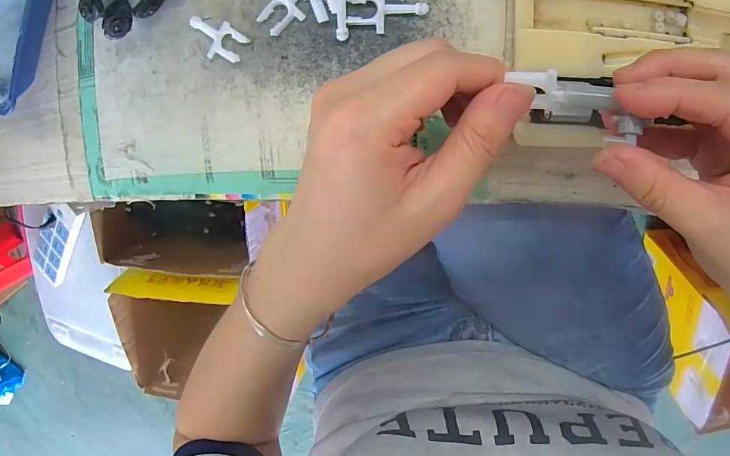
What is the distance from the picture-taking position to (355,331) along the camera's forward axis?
0.394 meters

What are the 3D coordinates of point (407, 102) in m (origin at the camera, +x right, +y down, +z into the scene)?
(0.013, -0.041, 0.147)

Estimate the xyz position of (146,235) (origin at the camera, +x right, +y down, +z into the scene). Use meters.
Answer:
(-0.417, 0.010, 0.810)

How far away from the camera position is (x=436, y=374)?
0.323 metres

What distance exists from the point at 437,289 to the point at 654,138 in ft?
0.858

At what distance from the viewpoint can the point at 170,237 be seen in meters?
0.817

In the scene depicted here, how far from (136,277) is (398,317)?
22.08 inches

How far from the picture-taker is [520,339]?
0.328 metres

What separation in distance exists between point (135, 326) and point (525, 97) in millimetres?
818

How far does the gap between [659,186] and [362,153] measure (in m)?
0.103

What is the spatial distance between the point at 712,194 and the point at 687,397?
2.365ft

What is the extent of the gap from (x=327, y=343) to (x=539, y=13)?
0.317 m

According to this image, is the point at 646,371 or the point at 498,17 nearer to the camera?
the point at 498,17

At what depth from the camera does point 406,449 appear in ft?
0.696

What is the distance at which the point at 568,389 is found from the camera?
299mm

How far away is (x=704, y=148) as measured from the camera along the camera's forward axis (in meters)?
0.151

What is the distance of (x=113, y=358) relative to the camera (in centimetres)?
90.7

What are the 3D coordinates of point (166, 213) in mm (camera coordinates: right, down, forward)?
(-363, -28, 788)

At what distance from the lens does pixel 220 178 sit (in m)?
0.271
